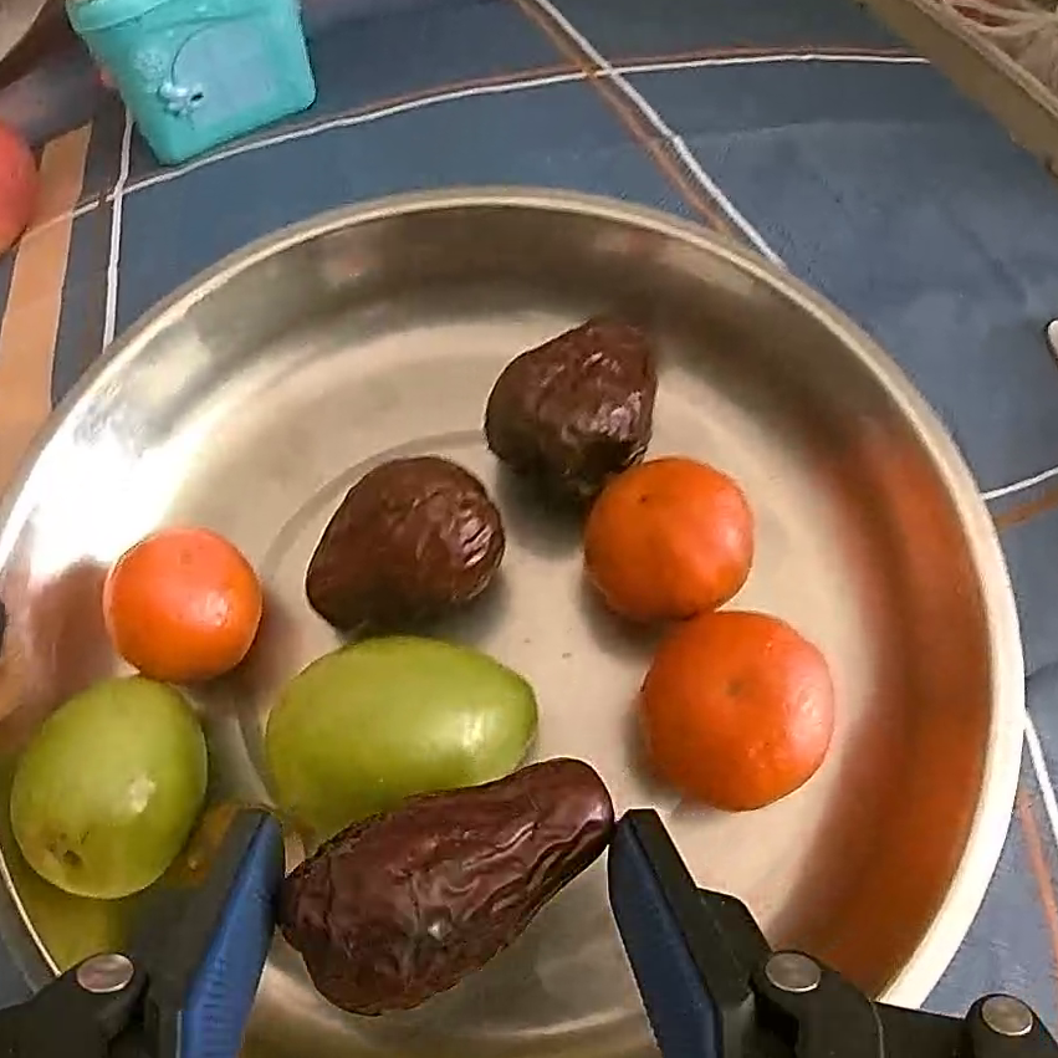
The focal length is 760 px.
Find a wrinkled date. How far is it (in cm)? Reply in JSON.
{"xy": [443, 892], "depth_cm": 10.2}
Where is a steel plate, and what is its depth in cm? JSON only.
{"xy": [915, 475], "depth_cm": 14.5}
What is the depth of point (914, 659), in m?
0.145
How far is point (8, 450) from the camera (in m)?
0.202
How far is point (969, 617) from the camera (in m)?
0.133
